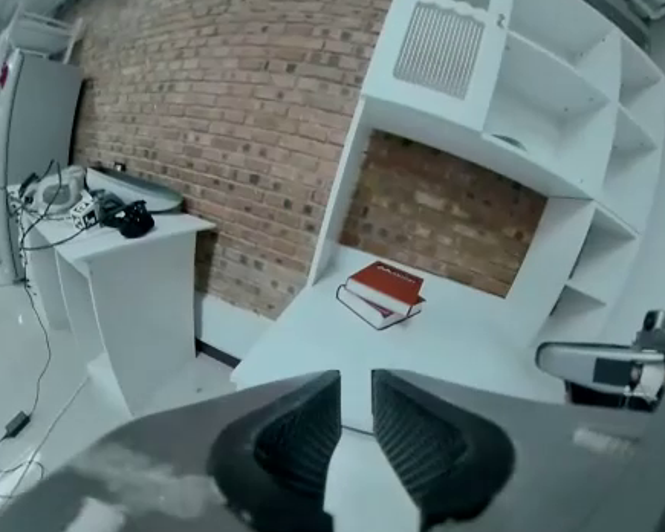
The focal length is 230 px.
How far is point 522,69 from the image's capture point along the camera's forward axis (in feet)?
1.347

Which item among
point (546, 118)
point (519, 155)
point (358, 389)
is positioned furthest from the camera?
point (546, 118)

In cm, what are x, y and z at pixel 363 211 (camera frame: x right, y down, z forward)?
(11.2, -20.0, 82.8)

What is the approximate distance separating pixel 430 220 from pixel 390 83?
498 mm

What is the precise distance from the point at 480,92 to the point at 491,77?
2.05 inches

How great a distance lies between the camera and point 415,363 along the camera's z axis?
441 millimetres

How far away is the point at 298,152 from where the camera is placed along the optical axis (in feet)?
2.657

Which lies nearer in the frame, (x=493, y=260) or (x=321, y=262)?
(x=321, y=262)

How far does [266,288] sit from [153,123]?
1035 millimetres

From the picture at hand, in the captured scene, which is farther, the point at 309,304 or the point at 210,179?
the point at 210,179

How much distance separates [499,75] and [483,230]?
546 mm

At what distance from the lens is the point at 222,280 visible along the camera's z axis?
3.472ft

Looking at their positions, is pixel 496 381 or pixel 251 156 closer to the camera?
pixel 496 381

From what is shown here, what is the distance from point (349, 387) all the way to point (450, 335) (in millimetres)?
363

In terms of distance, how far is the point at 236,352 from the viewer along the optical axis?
1.147 meters

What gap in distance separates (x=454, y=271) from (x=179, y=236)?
105.4 cm

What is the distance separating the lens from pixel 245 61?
0.730 m

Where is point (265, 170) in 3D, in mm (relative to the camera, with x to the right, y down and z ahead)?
(-271, -377, 858)

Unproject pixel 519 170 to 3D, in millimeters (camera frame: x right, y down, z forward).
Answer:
(537, -272, 515)

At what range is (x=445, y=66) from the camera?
38.6 cm

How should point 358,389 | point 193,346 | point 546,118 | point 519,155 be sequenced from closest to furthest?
point 358,389
point 519,155
point 546,118
point 193,346

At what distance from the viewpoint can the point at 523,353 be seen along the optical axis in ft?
1.786

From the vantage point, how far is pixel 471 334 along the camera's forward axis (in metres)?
0.600
